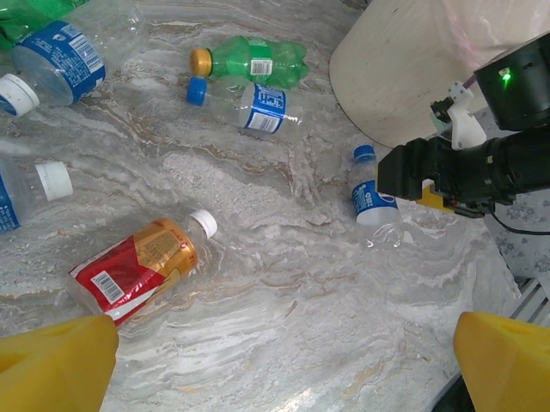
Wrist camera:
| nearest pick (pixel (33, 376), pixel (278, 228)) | pixel (33, 376) |
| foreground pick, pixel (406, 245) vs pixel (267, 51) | pixel (267, 51) |
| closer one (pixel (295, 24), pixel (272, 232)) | pixel (272, 232) |
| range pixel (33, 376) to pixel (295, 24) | 612 mm |
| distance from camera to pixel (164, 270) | 281 mm |
